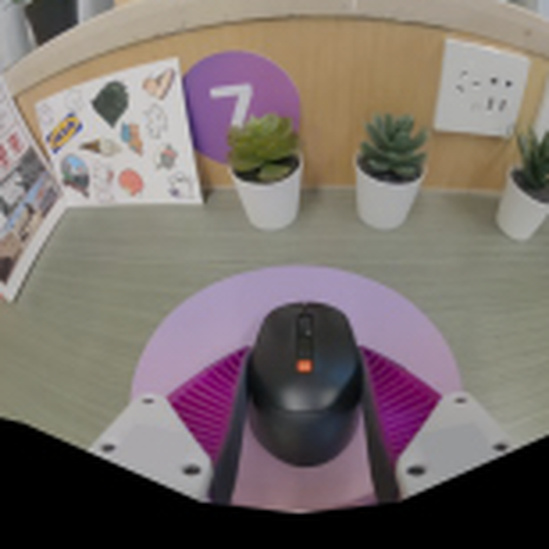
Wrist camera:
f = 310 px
Prompt: What's the z-distance of the point at 450,443 from the camera? Round it.
Response: Estimated at 7 centimetres.

Prompt: Report the depth value at the point at 147,301. Round it.
Response: 25 centimetres from the camera.

Prompt: Which object lies further away from the lens, the point at 351,23 or the point at 461,122?
Response: The point at 461,122 is the more distant one.

Prompt: the point at 297,101 vs the point at 87,272, which is further away
Response: That's the point at 87,272.

Prompt: Please compute the straight-line distance between the point at 297,101 and the point at 190,33. Round it.
Response: They're about 11 centimetres apart.

Prompt: From this vantage point, how far off is the point at 190,33? Round it.
Response: It's roughly 19 centimetres from the lens.

